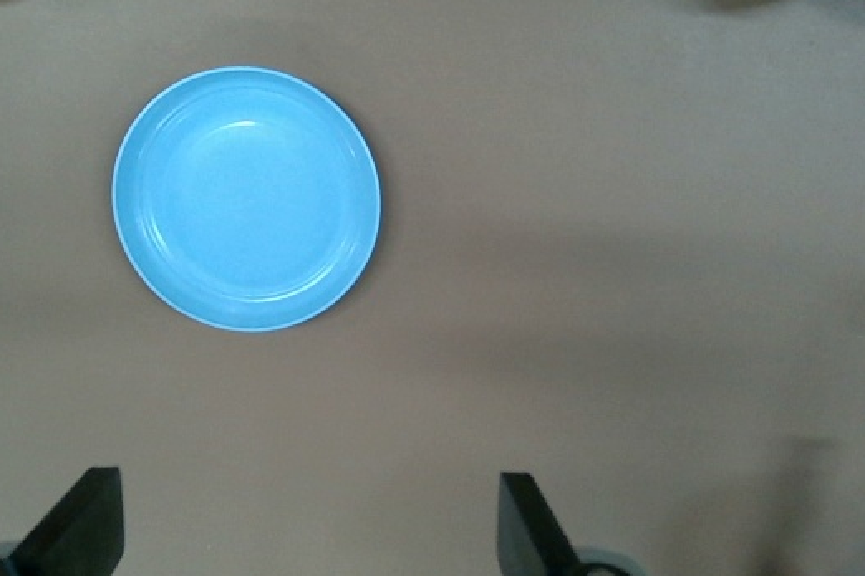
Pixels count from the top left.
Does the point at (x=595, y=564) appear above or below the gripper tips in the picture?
below
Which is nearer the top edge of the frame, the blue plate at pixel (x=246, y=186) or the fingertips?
the blue plate at pixel (x=246, y=186)
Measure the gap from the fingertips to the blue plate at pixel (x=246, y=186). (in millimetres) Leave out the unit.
352
